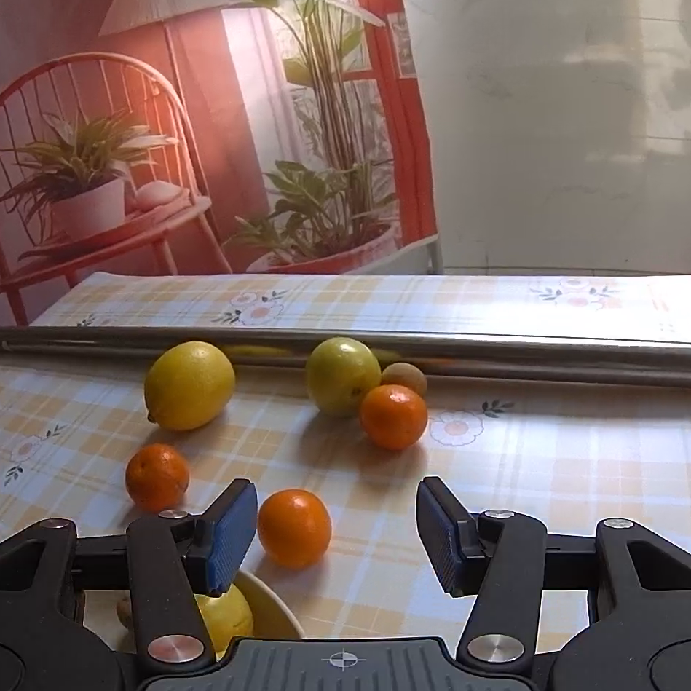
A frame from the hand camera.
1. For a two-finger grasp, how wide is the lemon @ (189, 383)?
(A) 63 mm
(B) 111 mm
A
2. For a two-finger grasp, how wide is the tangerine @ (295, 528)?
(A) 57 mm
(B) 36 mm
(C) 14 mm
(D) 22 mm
B
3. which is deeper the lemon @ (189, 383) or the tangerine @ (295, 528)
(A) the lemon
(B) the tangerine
A
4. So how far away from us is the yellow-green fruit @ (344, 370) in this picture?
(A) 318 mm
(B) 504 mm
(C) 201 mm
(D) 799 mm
A
